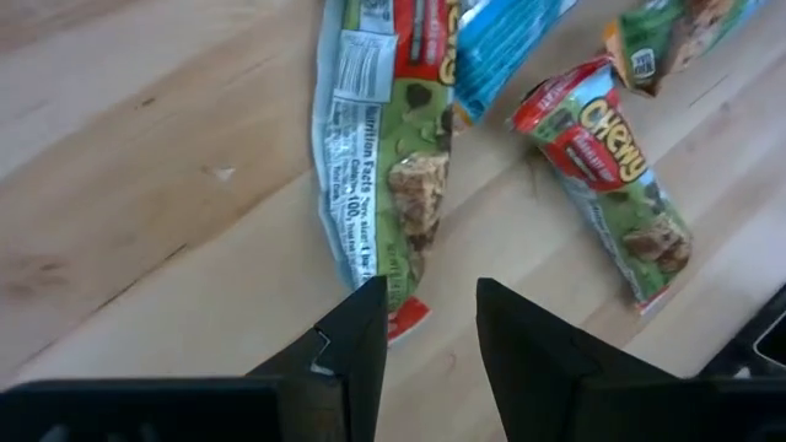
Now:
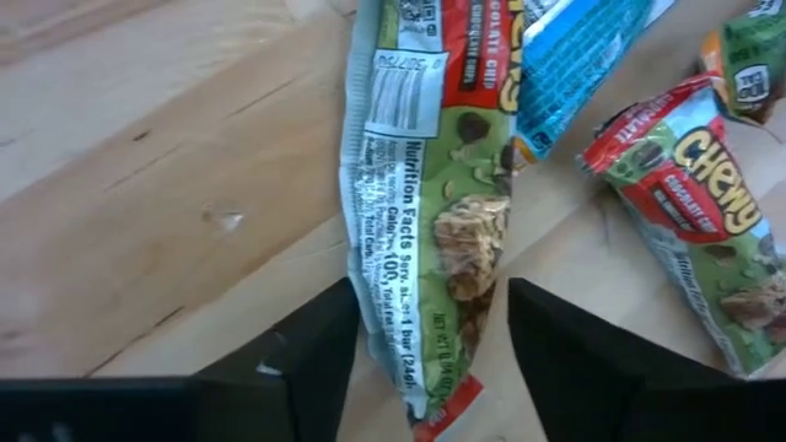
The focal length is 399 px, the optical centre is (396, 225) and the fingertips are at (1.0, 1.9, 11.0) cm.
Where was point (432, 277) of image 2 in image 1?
[386, 215]
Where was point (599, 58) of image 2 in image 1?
[520, 41]
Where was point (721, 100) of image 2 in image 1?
[618, 75]
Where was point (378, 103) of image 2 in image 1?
[344, 74]
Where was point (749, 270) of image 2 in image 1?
[640, 211]
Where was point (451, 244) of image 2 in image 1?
[402, 190]
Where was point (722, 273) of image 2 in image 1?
[622, 215]
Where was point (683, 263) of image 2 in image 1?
[595, 209]
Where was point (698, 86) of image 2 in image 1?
[599, 64]
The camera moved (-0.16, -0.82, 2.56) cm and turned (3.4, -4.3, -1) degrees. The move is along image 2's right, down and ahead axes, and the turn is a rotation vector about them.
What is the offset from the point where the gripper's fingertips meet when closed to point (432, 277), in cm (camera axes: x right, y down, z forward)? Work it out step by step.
Same point in image 1: (386, 215)
Lens distortion: small
Without the rotation = (386, 215) rotated by (-3.4, 4.3, 1) degrees = (416, 239)
Shift in y = 239 - 277 = -38 px
Pixels from centre = 239 - 225 = 14 px
Depth = (focal length · move down - pixels from centre · move ahead) / shift = (399 · (-0.82) - 14 · 2.56) / (-38) = (-327.18 - 35.84) / (-38) = -363.02 / (-38) = 9.6 cm
Right of the camera = (x - centre x) · depth / focal length = (432 - 396) · 9.6 / 399 = 0.9 cm
Down from the camera = (y - centre y) · depth / focal length = (277 - 225) · 9.6 / 399 = 1.3 cm
Offset = (right, down, depth) - fingertips = (0.9, 1.3, 9.6) - (1.0, 1.9, 11.0) = (-0.1, -0.6, -1.4) cm
If I closed now, would that point be between the fingertips? maybe
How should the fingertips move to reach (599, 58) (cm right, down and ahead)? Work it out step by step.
Same point in image 1: (520, 41)
Lens distortion: small
Without the rotation = (520, 41) rotated by (-3.4, 4.3, 1) degrees = (553, 67)
Shift in x = 553 - 599 = -46 px
Pixels from centre = 553 - 396 = 157 px
Depth = (focal length · move right - pixels from centre · move ahead) / shift = (399 · (-0.16) - 157 · 2.56) / (-46) = (-63.84 - 401.92) / (-46) = -465.76 / (-46) = 10.1 cm
Right of the camera = (x - centre x) · depth / focal length = (599 - 396) · 10.1 / 399 = 5.1 cm
Down from the camera = (y - centre y) · depth / focal length = (58 - 225) · 10.1 / 399 = -4.2 cm
Offset = (right, down, depth) - fingertips = (5.1, -4.2, 10.1) - (1.0, 1.9, 11.0) = (4.1, -6.1, -0.9) cm
If I closed now, would that point be between the fingertips? no
